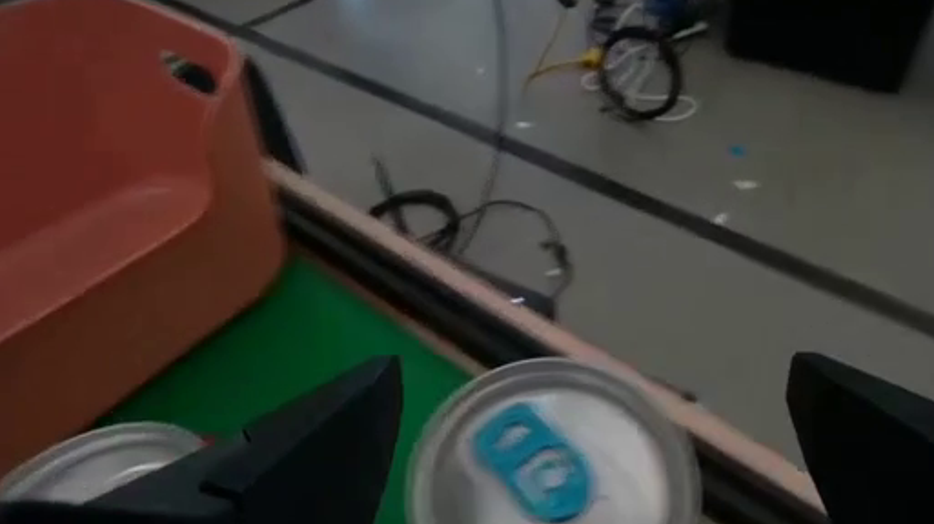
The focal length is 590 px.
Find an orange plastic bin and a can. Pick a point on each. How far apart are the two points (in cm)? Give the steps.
Orange plastic bin: pixel (110, 244), depth ≈ 34.6 cm
Can: pixel (554, 468), depth ≈ 11.0 cm
Gap across the image ≈ 25.6 cm
Depth gap = 34.6 - 11.0 = 23.6 cm
Total distance = √(gap across the image² + depth gap²) = √(25.6² + 23.6²) = 34.8 cm
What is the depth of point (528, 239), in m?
1.56
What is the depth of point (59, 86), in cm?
32.7
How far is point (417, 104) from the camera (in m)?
2.04
